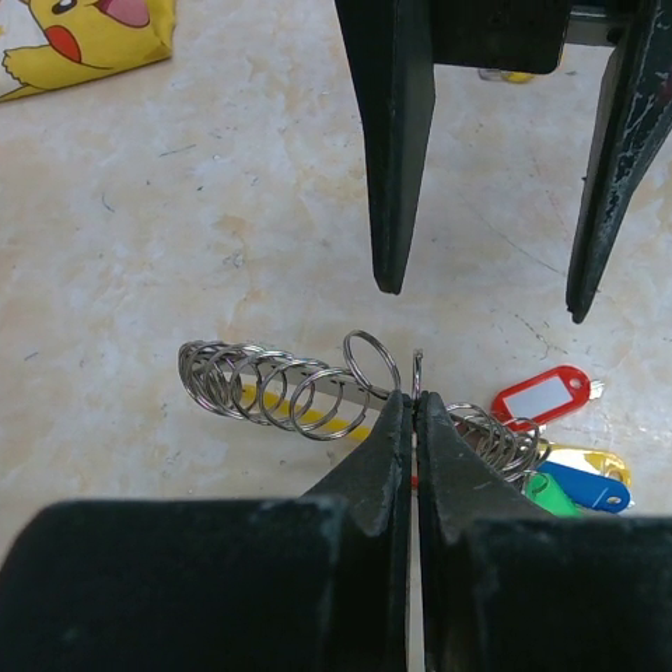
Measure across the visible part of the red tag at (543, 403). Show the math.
Real span ≈ 2.1 cm
Endpoints: (533, 378), (551, 420)
Apparent span = sqrt((551 - 533)^2 + (420 - 378)^2) = 46 px
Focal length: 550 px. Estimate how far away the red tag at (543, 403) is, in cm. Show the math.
Depth = focal length * real span / apparent span = 550 * 2.1 / 46 = 25.1 cm
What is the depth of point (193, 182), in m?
0.336
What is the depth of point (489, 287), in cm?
28.8
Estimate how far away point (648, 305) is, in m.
0.277
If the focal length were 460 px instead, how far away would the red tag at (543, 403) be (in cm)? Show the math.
Depth = focal length * real span / apparent span = 460 * 2.1 / 46 = 21.0 cm
